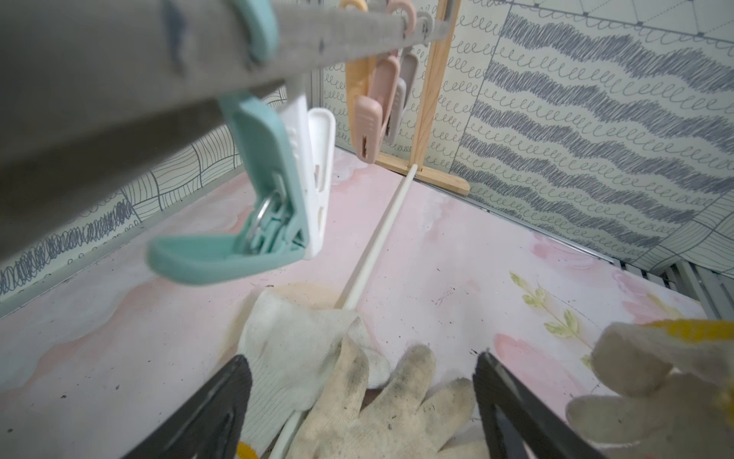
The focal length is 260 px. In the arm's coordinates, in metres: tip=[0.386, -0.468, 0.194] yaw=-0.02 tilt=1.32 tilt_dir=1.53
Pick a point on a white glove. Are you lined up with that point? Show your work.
White glove: at (291, 337)
Where the gripper would land if lowered vertically: (346, 450)
Error right in the picture: about -0.053 m
Error up in the picture: about 0.074 m
Picture right, in the arm's axes = (cos(yaw), sin(yaw)) = (cos(-0.02), sin(-0.02)) = (1.000, -0.020)
Picture up, in the arm's axes = (-sin(yaw), cos(yaw)) = (0.020, 1.000)
Move = error right * picture right + error up * picture up = -0.053 * (1.000, -0.020) + 0.074 * (0.020, 1.000) = (-0.052, 0.075) m
Goal = tip + move = (0.386, -0.468) + (-0.052, 0.075) = (0.334, -0.393) m
Distance to move = sqrt((-0.052)^2 + 0.075^2) = 0.091 m
Lined up (within 0.02 m)? 0.091 >= 0.02, so no
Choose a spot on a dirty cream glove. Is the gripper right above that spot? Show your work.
Dirty cream glove: at (401, 427)
Where the gripper would land if lowered vertically: (346, 450)
Error right in the picture: about 0.045 m
Error up in the picture: about 0.017 m
Picture right, in the arm's axes = (cos(yaw), sin(yaw)) = (cos(-0.02), sin(-0.02)) = (1.000, -0.020)
Picture up, in the arm's axes = (-sin(yaw), cos(yaw)) = (0.020, 1.000)
Move = error right * picture right + error up * picture up = 0.045 * (1.000, -0.020) + 0.017 * (0.020, 1.000) = (0.045, 0.016) m
Goal = tip + move = (0.386, -0.468) + (0.045, 0.016) = (0.431, -0.452) m
Distance to move = sqrt(0.045^2 + 0.016^2) = 0.048 m
Lined up (within 0.02 m)? 0.048 >= 0.02, so no
